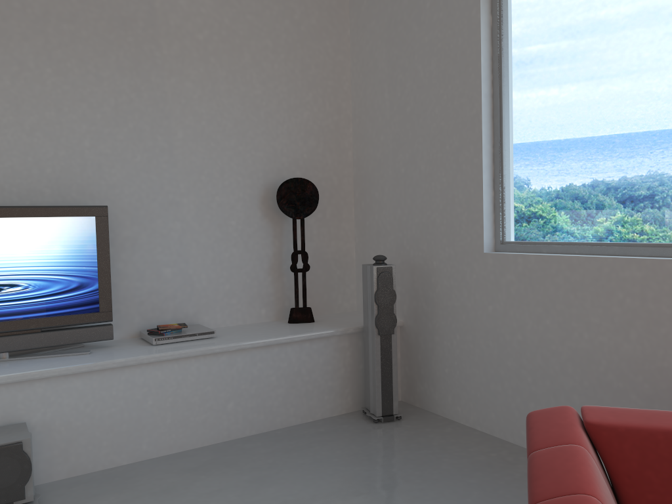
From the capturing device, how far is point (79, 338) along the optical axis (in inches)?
145

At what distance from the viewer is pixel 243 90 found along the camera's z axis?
14.7 ft

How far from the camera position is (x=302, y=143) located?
4.77 meters

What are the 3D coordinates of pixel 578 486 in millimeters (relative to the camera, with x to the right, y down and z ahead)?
(643, 622, 1543)

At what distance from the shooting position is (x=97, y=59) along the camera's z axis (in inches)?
154

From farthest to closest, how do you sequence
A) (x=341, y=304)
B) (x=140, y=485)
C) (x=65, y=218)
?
(x=341, y=304) → (x=65, y=218) → (x=140, y=485)

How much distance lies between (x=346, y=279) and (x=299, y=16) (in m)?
2.21

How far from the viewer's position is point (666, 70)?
2896 mm

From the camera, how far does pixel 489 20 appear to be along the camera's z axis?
12.4 ft

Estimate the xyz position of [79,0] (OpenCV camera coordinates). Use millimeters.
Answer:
(-1694, -1660, 3848)

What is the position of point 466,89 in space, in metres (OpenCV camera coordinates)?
(0.87, -1.08, 3.87)

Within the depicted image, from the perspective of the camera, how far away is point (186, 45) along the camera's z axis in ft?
13.9

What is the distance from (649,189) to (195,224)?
2.96 meters

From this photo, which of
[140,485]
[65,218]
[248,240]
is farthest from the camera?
[248,240]

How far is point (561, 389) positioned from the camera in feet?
11.0

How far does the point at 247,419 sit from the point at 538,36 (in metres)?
3.07

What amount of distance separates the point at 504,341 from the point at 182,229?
238 centimetres

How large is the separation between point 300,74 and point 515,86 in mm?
1817

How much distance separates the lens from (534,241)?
362cm

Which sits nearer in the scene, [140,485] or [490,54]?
[140,485]

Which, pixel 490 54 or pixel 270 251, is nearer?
pixel 490 54

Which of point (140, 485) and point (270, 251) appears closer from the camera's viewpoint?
point (140, 485)

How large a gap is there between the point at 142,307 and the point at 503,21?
3.10 meters
